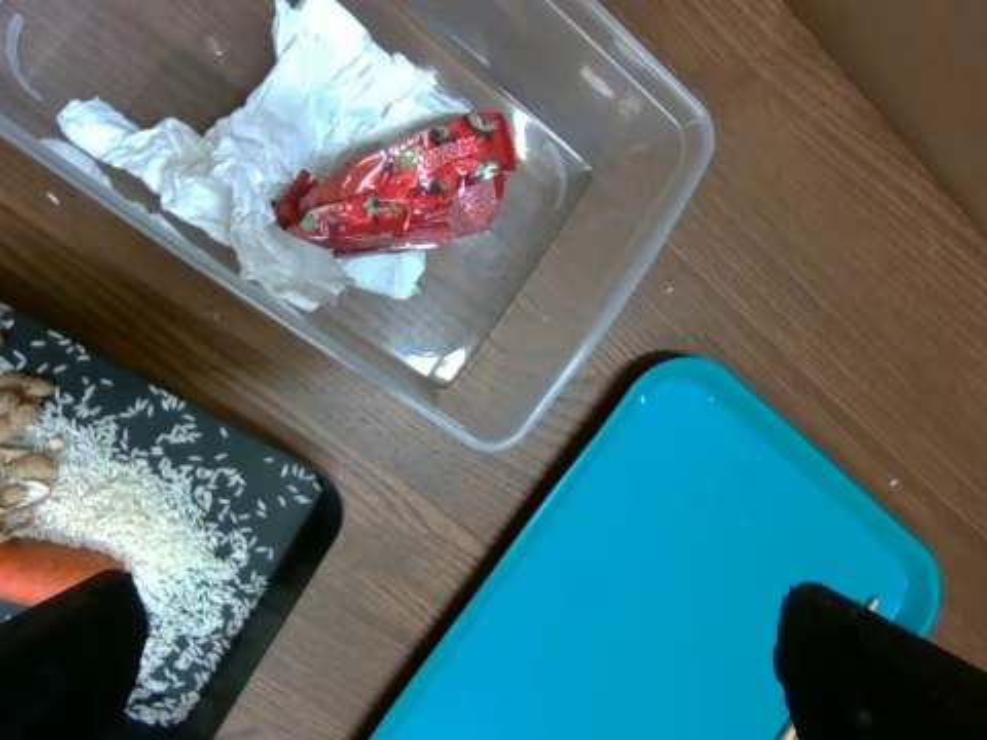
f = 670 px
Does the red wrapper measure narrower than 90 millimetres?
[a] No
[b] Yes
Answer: b
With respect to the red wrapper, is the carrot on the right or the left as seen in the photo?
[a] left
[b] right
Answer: a
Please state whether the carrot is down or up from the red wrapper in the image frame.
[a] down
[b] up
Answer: a
